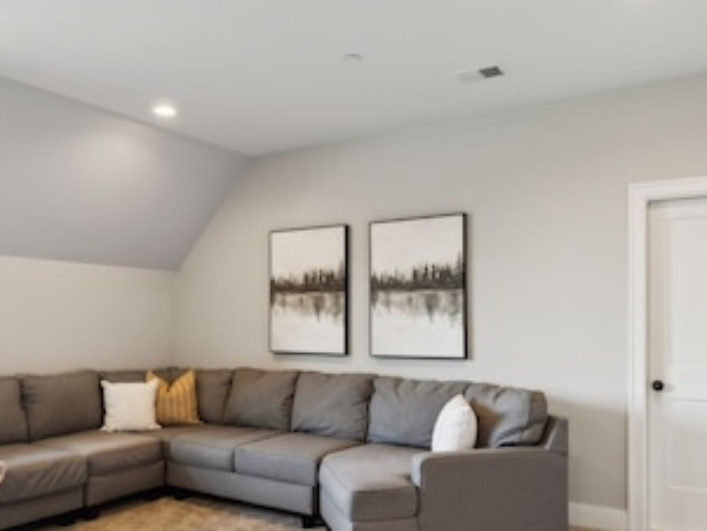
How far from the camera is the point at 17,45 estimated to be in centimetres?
336

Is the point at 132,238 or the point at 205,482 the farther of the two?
the point at 132,238

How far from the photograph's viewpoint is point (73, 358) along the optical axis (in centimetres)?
505

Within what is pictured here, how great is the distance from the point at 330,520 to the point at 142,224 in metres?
2.87

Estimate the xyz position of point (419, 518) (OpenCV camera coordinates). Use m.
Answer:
(0.32, 1.26, 3.18)

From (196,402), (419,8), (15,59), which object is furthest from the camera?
(196,402)

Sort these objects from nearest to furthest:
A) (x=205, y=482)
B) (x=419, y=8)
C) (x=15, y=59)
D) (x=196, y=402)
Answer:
1. (x=419, y=8)
2. (x=15, y=59)
3. (x=205, y=482)
4. (x=196, y=402)

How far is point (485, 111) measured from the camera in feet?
14.4

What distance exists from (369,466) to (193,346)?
2.71 m

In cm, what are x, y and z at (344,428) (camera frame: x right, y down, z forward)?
(-7, 112, 440)

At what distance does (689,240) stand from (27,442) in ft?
13.9

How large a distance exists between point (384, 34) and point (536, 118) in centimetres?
139

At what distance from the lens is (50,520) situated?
12.8ft

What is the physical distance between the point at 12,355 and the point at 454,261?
10.4 ft

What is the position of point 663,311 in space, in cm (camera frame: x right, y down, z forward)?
(174, 27, 374)

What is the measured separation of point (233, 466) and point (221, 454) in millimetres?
120

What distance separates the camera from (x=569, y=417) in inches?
153

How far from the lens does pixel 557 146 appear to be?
4.12 m

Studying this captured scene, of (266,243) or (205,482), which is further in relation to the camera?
(266,243)

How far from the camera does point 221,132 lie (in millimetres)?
4867

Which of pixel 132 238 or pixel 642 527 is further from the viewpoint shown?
pixel 132 238

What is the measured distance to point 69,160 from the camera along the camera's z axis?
14.6 feet

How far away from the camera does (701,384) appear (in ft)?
11.9
